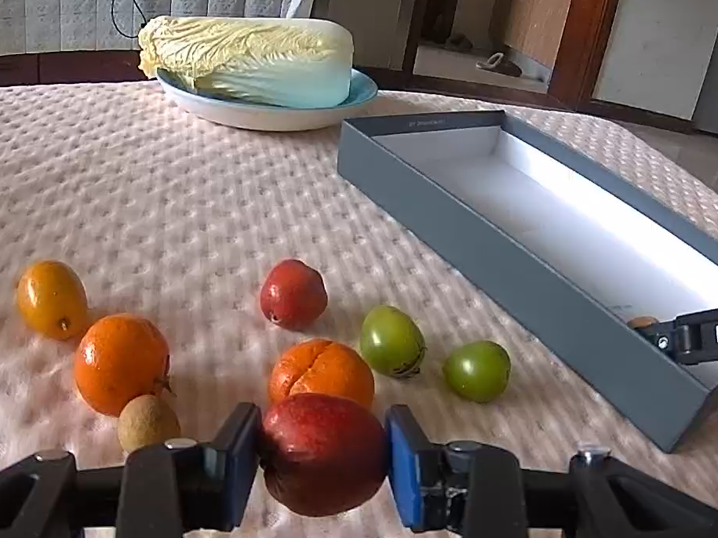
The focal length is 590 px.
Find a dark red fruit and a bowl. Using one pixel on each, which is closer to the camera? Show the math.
Dark red fruit: pixel (322, 449), depth ~ 13.0 cm
Bowl: pixel (217, 110), depth ~ 45.2 cm
Compare the depths: 13.0 < 45.2
Answer: dark red fruit
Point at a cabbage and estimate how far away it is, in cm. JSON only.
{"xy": [292, 63], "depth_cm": 48.1}
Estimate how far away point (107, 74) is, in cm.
168.0
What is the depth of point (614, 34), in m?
2.41
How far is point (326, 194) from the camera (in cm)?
40.3
